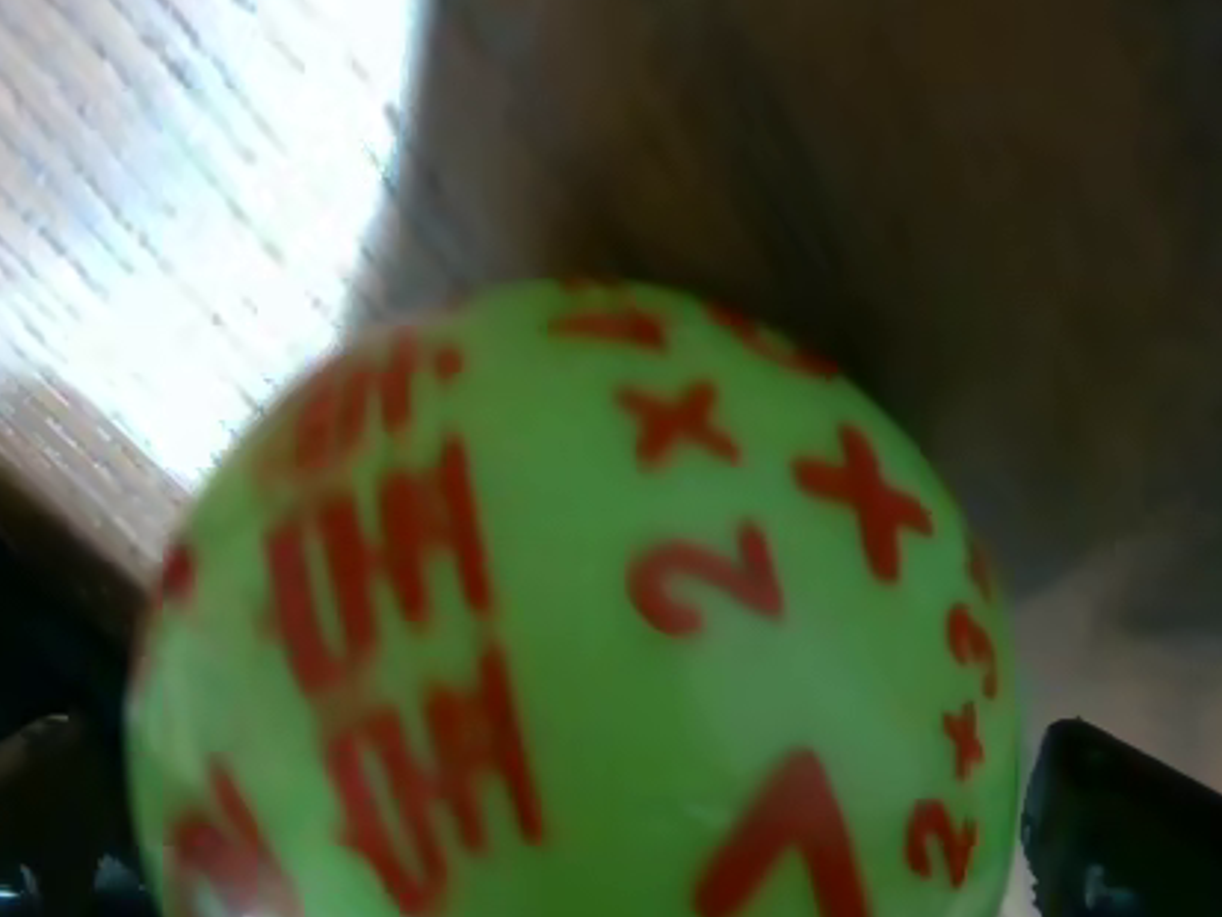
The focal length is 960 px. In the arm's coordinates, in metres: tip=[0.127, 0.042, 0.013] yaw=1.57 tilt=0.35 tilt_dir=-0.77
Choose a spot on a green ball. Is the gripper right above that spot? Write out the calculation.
Green ball: pixel (572, 702)
Where the gripper would land: (600, 562)
Gap right in the picture: about 0.006 m (measured in the arm's xy plane; from this camera angle, the point appears left of the landing spot)
Gap up in the picture: about 0.037 m (measured in the arm's xy plane; from this camera angle, the point appears below the landing spot)
Picture right, in the arm's axes = (cos(yaw), sin(yaw)) = (cos(1.57), sin(1.57)) = (0.001, 1.000)
Picture up, in the arm's axes = (-sin(yaw), cos(yaw)) = (-1.000, 0.001)
Move = gap right * picture right + gap up * picture up = 0.006 * (0.001, 1.000) + 0.037 * (-1.000, 0.001) = (-0.037, 0.006) m
Goal = tip + move = (0.127, 0.042) + (-0.037, 0.006) = (0.090, 0.048) m
Length of the move = sqrt((-0.037)^2 + 0.006^2) = 0.037 m
Lined up (within 0.02 m)? 0.037 >= 0.02, so no
